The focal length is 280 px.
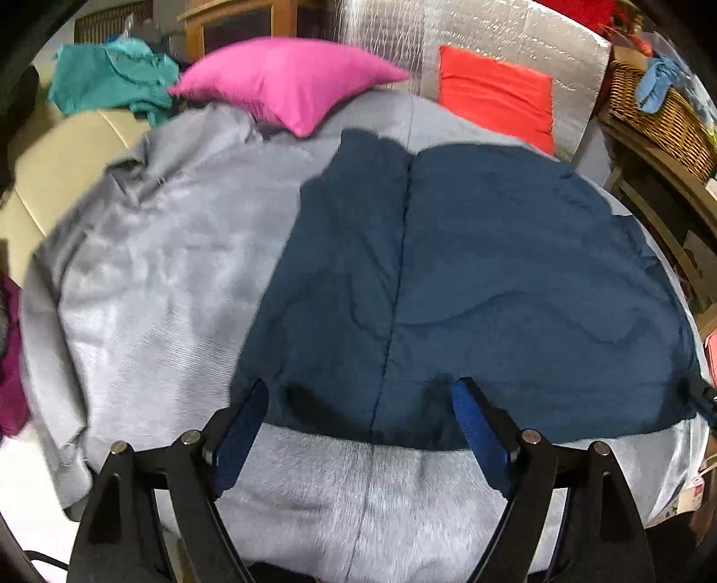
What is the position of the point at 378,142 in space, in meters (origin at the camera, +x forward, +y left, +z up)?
(0.222, -0.019, 0.153)

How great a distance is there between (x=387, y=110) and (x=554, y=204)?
16.61 inches

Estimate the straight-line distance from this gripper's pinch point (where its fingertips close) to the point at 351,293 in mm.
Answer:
42

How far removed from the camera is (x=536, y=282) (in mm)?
138

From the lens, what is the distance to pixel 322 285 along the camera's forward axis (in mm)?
138

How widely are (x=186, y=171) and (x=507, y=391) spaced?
0.503m

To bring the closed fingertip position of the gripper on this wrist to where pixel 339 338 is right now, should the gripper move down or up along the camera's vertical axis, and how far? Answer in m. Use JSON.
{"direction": "up", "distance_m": 0.020}

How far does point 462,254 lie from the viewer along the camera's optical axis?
0.147 m

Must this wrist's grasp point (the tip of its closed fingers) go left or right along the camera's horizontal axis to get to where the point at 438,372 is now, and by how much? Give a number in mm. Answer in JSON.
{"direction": "right", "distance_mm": 38}

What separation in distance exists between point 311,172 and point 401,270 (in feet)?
0.786

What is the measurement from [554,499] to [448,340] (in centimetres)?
14.8

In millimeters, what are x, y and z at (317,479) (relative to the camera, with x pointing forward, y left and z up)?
(135, 23, -99)

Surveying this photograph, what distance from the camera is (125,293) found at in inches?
7.71

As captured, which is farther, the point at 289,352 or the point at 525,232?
the point at 525,232

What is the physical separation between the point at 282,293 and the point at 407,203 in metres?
0.102

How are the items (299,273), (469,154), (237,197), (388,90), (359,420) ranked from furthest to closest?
(388,90)
(237,197)
(469,154)
(299,273)
(359,420)

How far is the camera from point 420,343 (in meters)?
0.127

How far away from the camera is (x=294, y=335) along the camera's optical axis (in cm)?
12.8

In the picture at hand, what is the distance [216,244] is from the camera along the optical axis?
0.229 m

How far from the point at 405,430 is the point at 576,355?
0.107 m

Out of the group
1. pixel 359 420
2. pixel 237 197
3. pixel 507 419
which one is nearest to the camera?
pixel 507 419

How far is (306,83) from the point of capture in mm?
317

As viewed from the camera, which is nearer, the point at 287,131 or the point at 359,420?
the point at 359,420

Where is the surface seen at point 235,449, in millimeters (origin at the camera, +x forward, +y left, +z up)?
(74, 40, -45)

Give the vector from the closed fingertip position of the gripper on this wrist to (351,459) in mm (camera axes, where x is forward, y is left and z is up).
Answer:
(11, 4, -53)

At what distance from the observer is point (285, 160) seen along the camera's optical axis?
1.088 ft

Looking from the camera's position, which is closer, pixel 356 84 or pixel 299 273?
pixel 299 273
